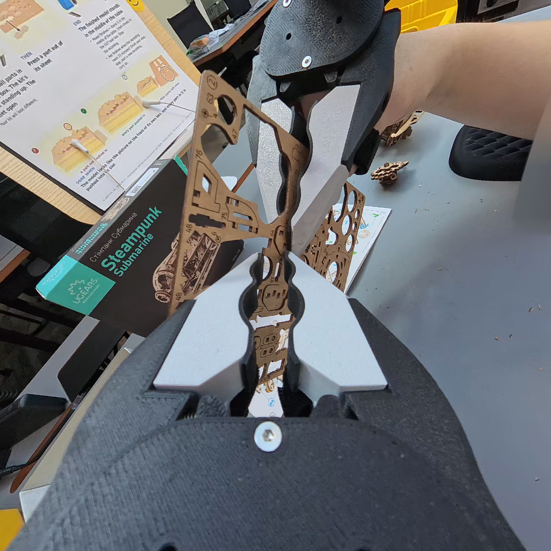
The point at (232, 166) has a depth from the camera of 58 cm.
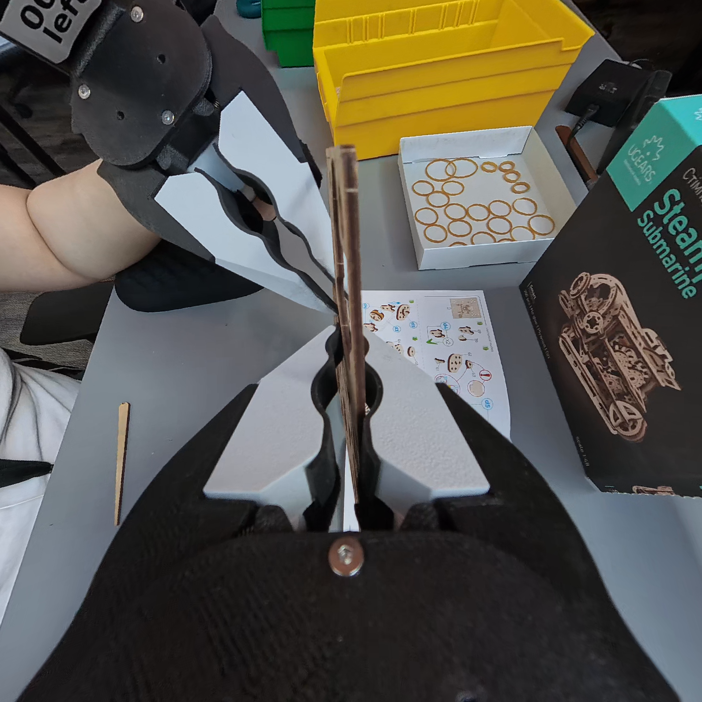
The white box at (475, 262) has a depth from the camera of 32 cm.
